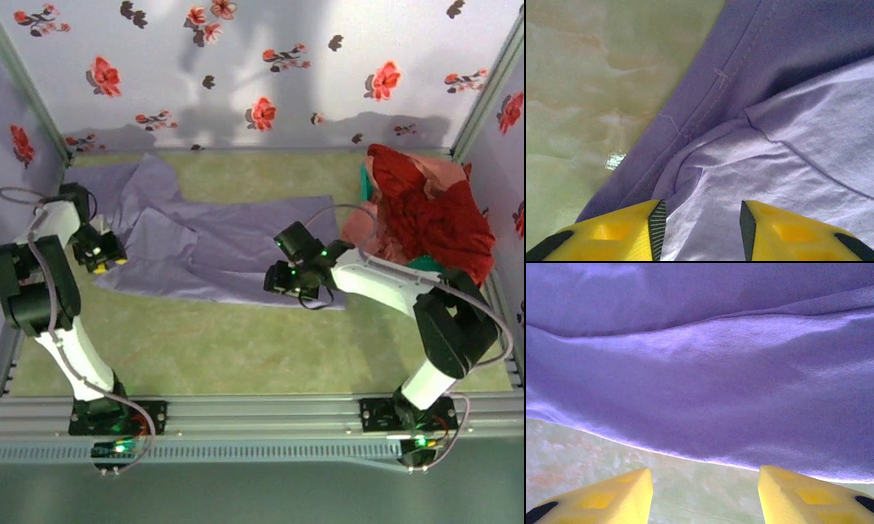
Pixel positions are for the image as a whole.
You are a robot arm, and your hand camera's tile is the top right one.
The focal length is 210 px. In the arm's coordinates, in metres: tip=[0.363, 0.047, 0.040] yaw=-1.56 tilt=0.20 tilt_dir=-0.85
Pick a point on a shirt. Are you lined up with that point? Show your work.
Shirt: at (787, 163)
Where the gripper would land: (697, 174)
Gap right in the picture ≈ 0.050 m
Gap up in the picture ≈ 0.002 m
Picture right, in the arm's axes = (cos(yaw), sin(yaw)) = (cos(-1.56), sin(-1.56)) = (0.011, -1.000)
Picture up, in the arm's axes = (-sin(yaw), cos(yaw)) = (1.000, 0.011)
Move = gap right × picture right + gap up × picture up = 0.050 × (0.011, -1.000) + 0.002 × (1.000, 0.011) = (0.003, -0.050) m
New position = tip + move = (0.363, 0.047) + (0.003, -0.050) = (0.366, -0.003) m
Length of the move = √(0.003² + (-0.050)²) = 0.050 m
Lined up (within 0.02 m)? 0.050 ≥ 0.02, so no
